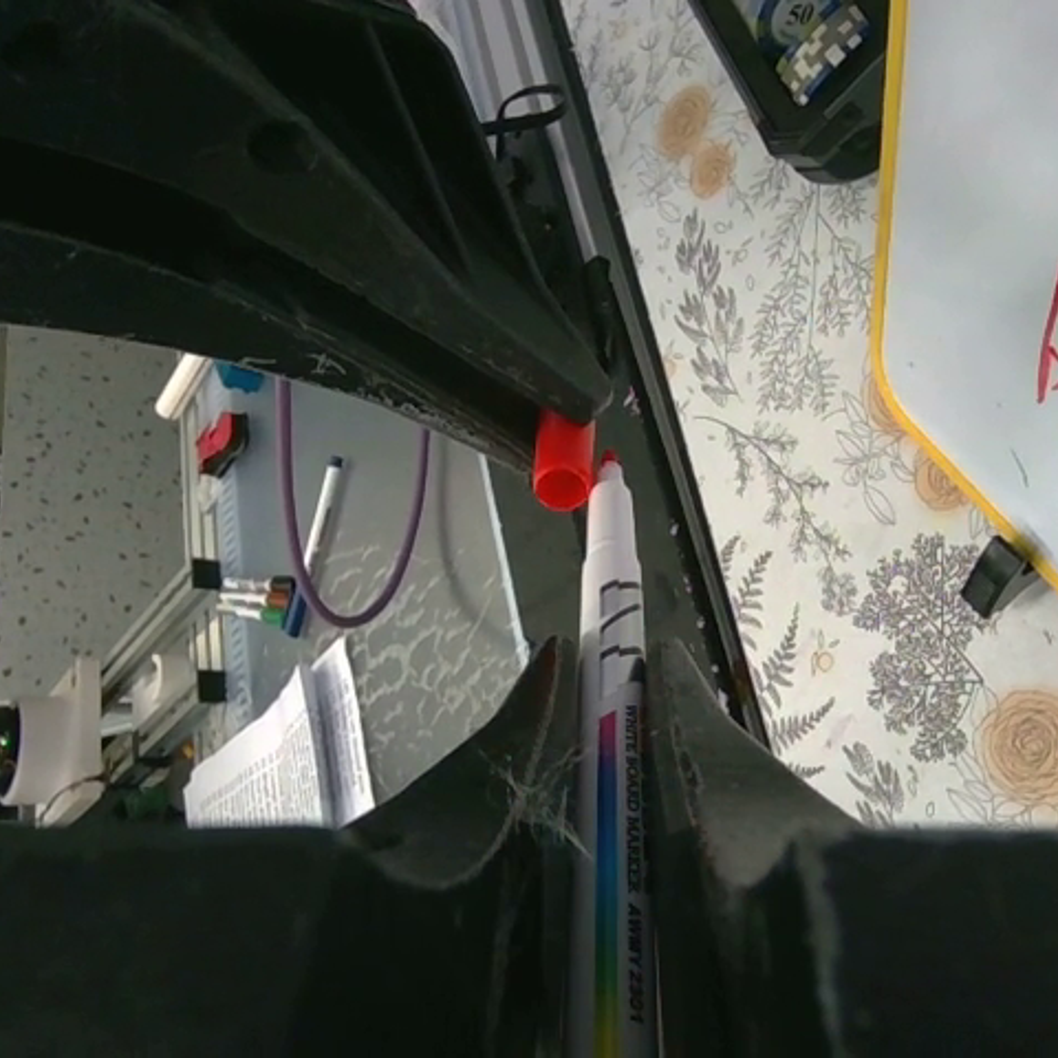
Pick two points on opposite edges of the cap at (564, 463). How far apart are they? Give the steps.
Physical size ≈ 1.7 cm
Endpoints: (559, 512), (570, 422)
Apparent size = √((570 - 559)² + (512 - 422)²) = 91 px
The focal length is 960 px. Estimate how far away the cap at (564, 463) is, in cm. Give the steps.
Depth = focal length · physical size / apparent size = 960 · 1.7 / 91 = 17.9 cm
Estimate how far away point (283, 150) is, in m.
0.134
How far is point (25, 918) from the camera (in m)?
0.031
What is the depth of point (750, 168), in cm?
46.5
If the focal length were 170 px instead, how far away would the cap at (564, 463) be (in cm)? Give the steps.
Depth = focal length · physical size / apparent size = 170 · 1.7 / 91 = 3.2 cm
